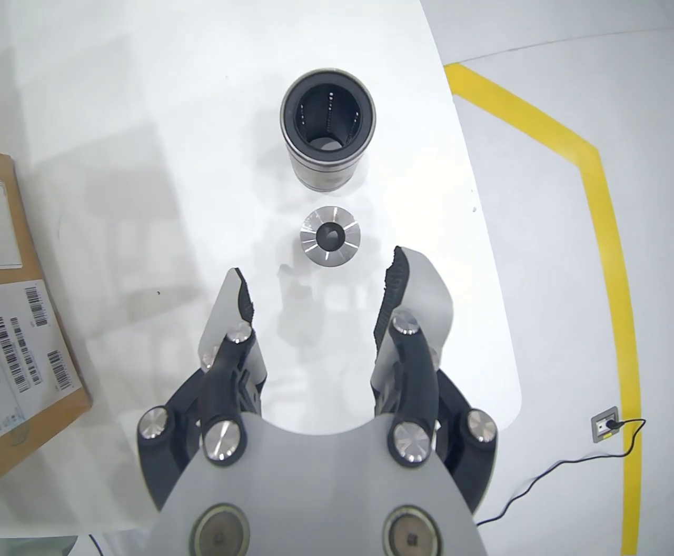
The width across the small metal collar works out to 4 centimetres.
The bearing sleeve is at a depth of 20 centimetres.
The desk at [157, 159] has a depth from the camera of 20 centimetres.
